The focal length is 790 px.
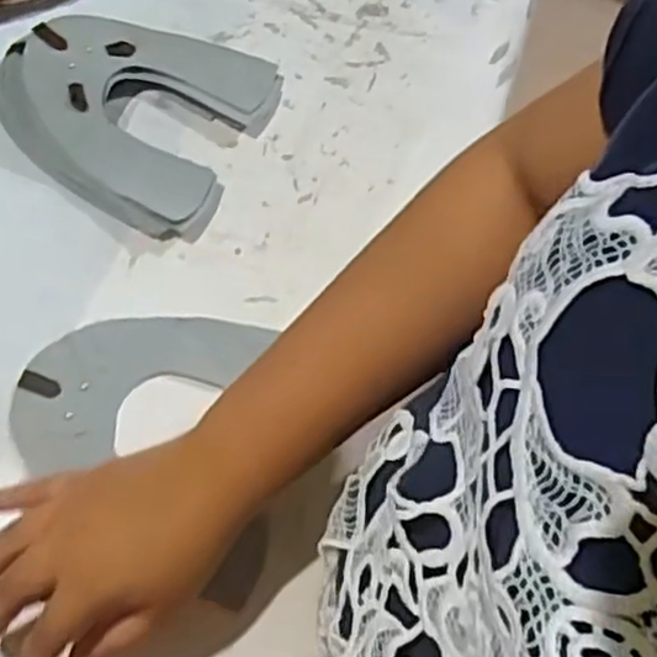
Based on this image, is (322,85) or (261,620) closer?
(261,620)

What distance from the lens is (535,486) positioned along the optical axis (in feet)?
0.680

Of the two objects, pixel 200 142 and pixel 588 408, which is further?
pixel 200 142

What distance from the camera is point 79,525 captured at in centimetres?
36.4

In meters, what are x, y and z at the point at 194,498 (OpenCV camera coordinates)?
(-0.062, 0.076, 0.369)

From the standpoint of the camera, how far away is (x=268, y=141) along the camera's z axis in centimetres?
56.4

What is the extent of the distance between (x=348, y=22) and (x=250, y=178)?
0.571ft

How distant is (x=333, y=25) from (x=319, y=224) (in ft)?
0.622

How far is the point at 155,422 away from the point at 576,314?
0.317 m

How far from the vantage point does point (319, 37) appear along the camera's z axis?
0.613 metres

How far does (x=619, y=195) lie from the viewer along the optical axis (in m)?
0.210

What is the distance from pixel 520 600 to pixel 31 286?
15.27 inches

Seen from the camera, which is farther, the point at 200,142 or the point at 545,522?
the point at 200,142

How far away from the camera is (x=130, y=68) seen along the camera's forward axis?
1.785ft

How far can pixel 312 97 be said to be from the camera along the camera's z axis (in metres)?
0.585

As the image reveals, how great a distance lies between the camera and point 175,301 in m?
0.501

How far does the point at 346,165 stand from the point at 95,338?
0.214 metres

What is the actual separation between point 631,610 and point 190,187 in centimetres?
40.0

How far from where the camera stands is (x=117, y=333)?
19.16 inches

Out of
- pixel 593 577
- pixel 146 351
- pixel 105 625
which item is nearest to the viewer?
pixel 593 577

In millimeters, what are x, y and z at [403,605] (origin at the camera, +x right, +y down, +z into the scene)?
(22, 86, 270)

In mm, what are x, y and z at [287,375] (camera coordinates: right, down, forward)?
(-20, 21, 378)

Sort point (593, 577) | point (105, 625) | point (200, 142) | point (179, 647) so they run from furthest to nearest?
1. point (200, 142)
2. point (179, 647)
3. point (105, 625)
4. point (593, 577)
